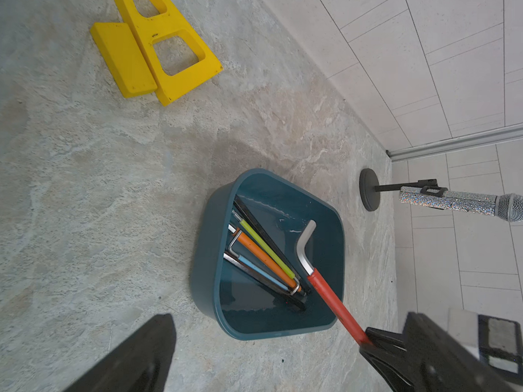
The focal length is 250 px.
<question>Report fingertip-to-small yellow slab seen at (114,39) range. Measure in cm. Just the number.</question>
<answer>26.8</answer>
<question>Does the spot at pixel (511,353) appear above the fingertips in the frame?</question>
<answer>no</answer>
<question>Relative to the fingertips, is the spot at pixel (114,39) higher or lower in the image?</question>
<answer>higher</answer>
